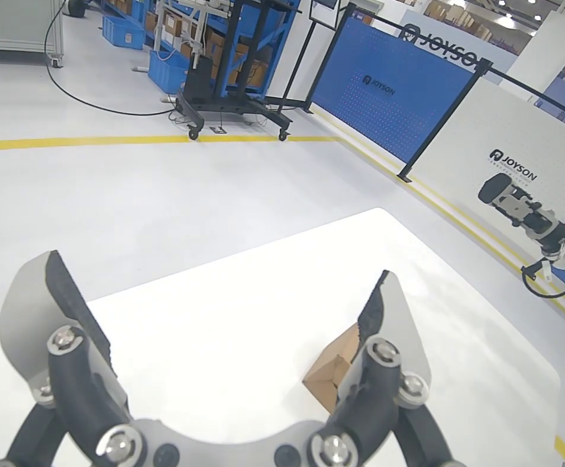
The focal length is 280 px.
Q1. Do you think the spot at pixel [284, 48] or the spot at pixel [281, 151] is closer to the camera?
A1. The spot at pixel [281, 151].

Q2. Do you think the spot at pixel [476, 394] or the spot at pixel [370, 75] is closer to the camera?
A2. The spot at pixel [476, 394].

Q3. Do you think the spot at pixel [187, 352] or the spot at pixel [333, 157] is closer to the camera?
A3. The spot at pixel [187, 352].

